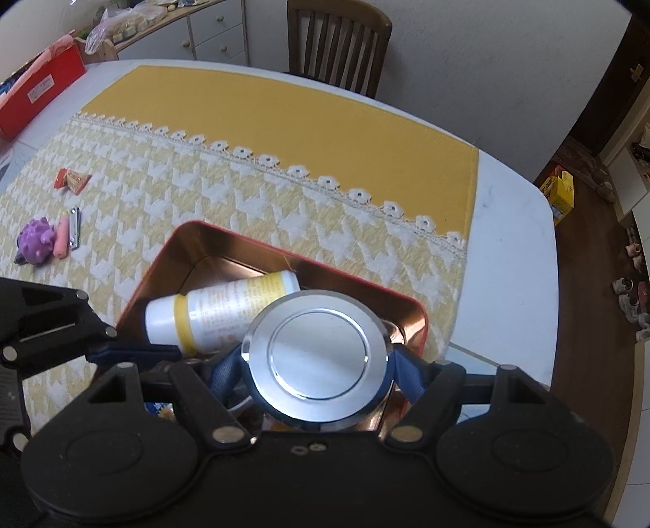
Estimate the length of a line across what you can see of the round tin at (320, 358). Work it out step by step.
Physical size ≈ 6.3 cm
Endpoints: (254, 386), (387, 332)
Size in pixels = √((387 - 254)² + (386 - 332)²) = 144 px
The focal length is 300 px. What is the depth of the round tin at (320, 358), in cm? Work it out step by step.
Distance from the camera = focal length · physical size / size in pixels = 300 · 6.3 / 144 = 13.1 cm
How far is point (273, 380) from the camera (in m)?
0.120
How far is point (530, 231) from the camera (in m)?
0.288
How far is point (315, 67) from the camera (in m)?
0.924
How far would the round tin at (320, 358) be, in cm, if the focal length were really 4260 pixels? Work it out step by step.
Distance from the camera = focal length · physical size / size in pixels = 4260 · 6.3 / 144 = 186.4 cm
